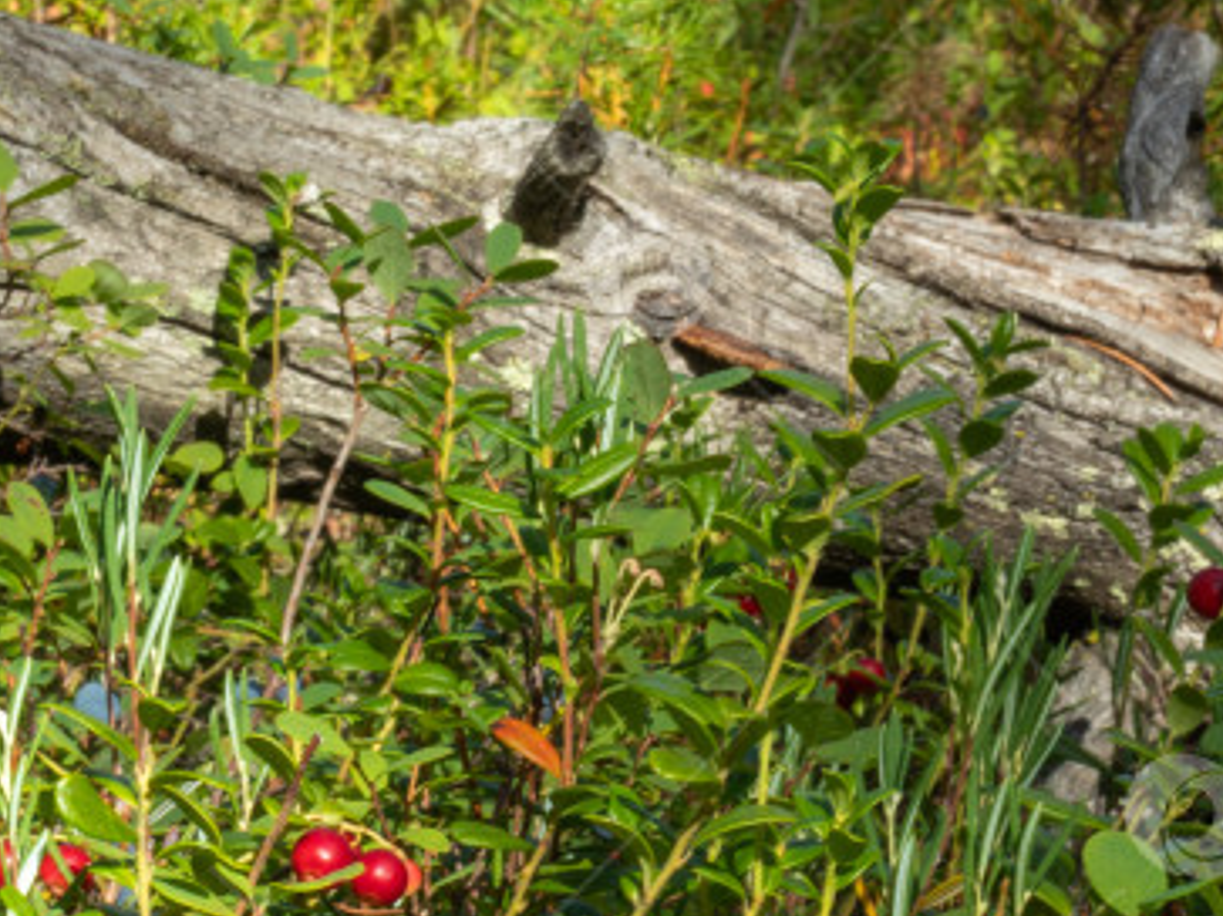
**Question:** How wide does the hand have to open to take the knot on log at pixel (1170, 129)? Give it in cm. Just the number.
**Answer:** 2.0

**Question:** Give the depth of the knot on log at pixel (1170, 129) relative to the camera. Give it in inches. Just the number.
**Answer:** 33.0

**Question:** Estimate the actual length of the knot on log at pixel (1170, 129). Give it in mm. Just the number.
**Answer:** 55

